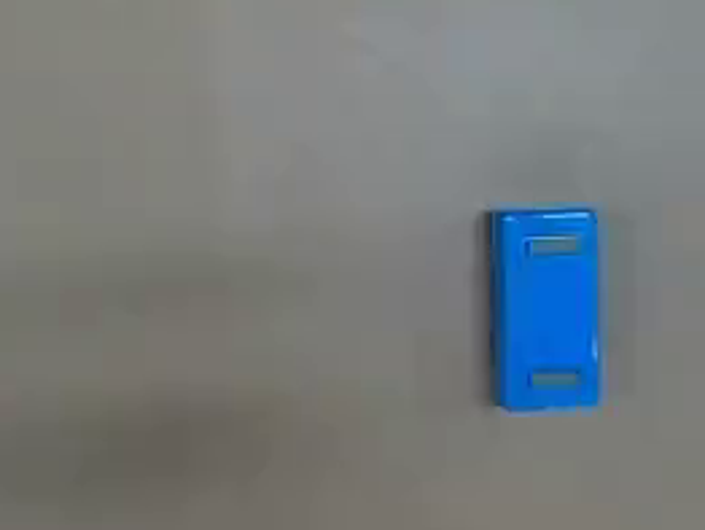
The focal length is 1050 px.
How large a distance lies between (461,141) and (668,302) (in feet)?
0.484

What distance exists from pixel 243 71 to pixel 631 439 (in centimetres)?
30.1

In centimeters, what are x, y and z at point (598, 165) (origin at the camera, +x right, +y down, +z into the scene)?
(13.5, -5.5, 57.8)

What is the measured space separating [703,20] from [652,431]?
9.08 inches

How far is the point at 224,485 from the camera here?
597mm

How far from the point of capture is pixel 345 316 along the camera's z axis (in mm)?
587

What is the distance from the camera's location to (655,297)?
23.14 inches

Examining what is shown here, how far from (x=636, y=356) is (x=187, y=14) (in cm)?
31.4

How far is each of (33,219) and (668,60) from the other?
0.361 metres

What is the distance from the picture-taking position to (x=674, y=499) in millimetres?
602

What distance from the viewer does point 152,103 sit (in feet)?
1.873

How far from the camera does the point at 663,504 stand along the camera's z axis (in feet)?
1.976

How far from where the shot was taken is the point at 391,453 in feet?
1.957

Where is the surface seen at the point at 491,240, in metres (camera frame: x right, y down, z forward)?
(0.077, -0.014, 0.583)

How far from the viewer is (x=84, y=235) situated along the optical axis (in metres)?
0.579

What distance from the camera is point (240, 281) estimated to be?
0.583 m

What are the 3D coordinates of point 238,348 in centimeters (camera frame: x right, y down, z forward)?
(-6.5, 4.7, 58.8)

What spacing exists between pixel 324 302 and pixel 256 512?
0.128 m
